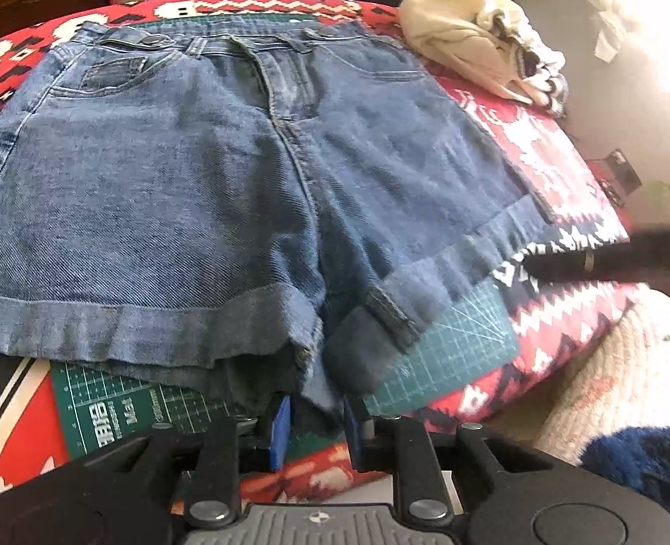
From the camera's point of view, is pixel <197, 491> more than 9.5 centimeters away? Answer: Nope.
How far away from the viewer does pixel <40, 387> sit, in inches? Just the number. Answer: 5.8
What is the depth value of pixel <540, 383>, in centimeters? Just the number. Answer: 31.2
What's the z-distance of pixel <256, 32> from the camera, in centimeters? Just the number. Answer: 33.7
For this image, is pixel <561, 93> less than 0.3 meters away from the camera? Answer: Nope.
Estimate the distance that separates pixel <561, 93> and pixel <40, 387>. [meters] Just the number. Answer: 0.673
